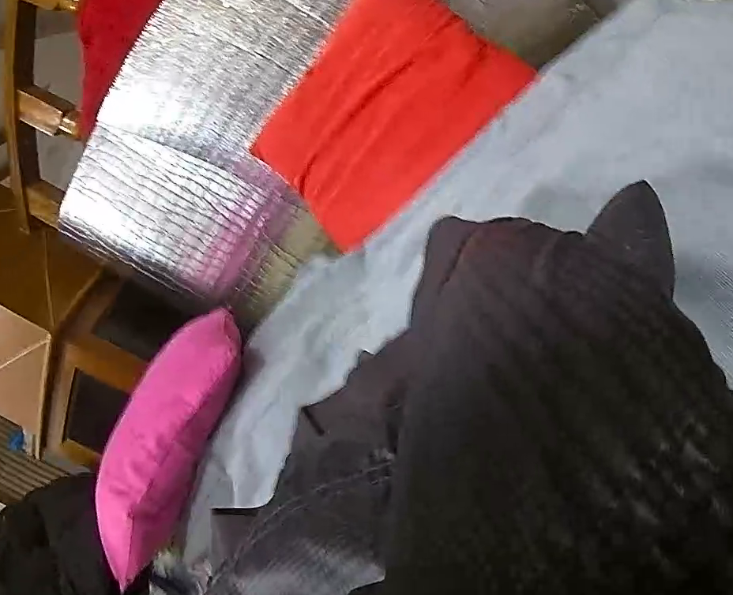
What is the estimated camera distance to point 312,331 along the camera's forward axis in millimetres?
590

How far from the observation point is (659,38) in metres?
0.33

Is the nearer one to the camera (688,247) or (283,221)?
(688,247)

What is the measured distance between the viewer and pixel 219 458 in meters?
0.60

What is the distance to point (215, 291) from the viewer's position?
41.50 inches

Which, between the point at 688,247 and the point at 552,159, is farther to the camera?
the point at 552,159

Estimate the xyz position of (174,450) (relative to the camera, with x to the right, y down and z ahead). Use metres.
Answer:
(-0.260, 0.183, 0.582)

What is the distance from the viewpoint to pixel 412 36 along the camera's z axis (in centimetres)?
64.7

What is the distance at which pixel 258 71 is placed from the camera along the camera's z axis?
0.79 m

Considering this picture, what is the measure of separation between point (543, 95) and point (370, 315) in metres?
0.31

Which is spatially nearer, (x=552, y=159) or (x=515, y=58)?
(x=552, y=159)

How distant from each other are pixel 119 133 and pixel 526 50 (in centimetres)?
75.3

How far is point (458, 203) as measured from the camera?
0.47m

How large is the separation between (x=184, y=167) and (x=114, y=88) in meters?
0.23

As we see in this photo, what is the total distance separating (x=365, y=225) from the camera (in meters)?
0.70

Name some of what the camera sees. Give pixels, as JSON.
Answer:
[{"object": "wooden railing", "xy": [24, 58]}]

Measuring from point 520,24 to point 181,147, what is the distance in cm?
63.7

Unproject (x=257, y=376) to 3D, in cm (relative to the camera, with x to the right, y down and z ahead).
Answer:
(-14.1, 9.5, 60.8)
